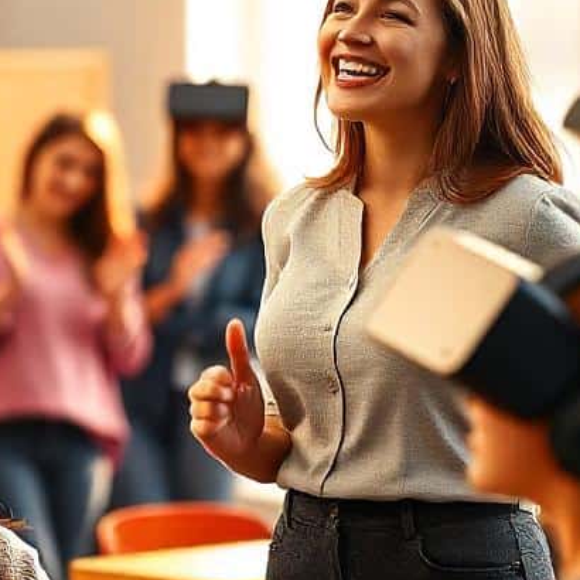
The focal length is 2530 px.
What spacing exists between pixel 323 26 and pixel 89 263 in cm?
348

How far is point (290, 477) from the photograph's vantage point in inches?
131

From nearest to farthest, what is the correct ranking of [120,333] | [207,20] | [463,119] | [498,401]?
[498,401], [463,119], [120,333], [207,20]

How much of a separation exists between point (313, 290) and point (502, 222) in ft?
0.90

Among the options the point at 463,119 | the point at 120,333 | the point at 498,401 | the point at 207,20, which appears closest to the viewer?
the point at 498,401

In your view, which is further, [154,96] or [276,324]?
[154,96]

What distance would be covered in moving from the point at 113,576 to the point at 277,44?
14.0 feet

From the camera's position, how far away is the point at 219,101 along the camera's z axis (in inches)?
263

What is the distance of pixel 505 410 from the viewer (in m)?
2.13

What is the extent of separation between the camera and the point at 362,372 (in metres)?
3.23

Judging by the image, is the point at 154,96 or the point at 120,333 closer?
the point at 120,333

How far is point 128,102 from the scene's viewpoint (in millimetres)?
8761

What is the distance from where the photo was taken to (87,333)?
268 inches

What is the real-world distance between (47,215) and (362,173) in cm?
347

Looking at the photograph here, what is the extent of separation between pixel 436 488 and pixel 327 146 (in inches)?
27.3

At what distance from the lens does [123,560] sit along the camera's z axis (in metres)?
4.84

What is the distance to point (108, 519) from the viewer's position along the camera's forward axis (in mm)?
5092

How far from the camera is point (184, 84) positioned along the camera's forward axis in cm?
669

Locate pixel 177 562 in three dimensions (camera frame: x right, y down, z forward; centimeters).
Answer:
(-21, 52, 480)

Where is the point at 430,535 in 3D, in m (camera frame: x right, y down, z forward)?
(0.18, 0.31, 3.19)

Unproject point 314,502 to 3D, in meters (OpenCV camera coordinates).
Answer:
(0.03, 0.28, 3.28)

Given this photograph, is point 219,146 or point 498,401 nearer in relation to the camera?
point 498,401

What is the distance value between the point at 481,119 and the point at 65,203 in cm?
358
